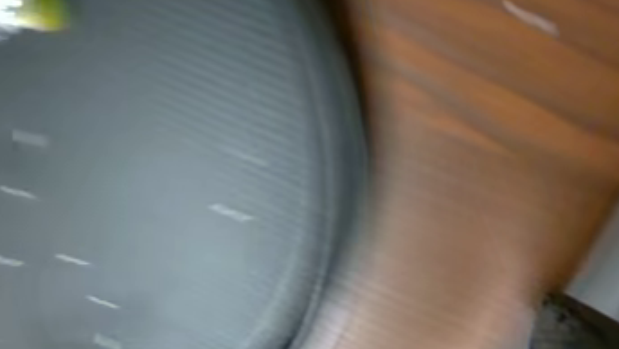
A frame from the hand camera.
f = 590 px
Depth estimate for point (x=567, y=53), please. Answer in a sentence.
Point (x=567, y=53) lies at roughly 22.5 cm from the camera.
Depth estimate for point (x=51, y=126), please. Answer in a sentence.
Point (x=51, y=126) lies at roughly 27.1 cm from the camera.
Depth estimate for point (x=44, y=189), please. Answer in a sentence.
Point (x=44, y=189) lies at roughly 28.5 cm from the camera.
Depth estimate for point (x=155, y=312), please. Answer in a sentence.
Point (x=155, y=312) lies at roughly 30.2 cm from the camera.
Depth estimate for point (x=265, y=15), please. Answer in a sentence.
Point (x=265, y=15) lies at roughly 23.1 cm from the camera.
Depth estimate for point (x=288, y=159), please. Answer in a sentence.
Point (x=288, y=159) lies at roughly 25.4 cm from the camera.
